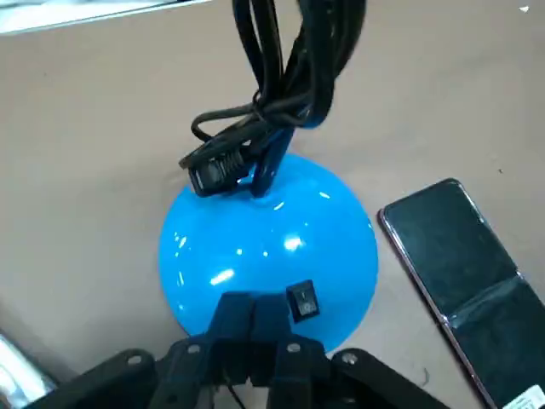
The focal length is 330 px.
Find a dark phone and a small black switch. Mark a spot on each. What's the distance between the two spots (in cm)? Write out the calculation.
Dark phone: at (464, 273), depth ~ 22.4 cm
Small black switch: at (302, 300), depth ~ 17.3 cm
Offset across the image ~ 11.6 cm
Depth offset = 22.4 - 17.3 = 5.1 cm
Total distance = sqrt(offset across the image**2 + depth offset**2) = sqrt(11.6**2 + 5.1**2) = 12.7 cm
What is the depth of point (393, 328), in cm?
21.1
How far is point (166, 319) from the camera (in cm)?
19.2
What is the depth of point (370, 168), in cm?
25.1
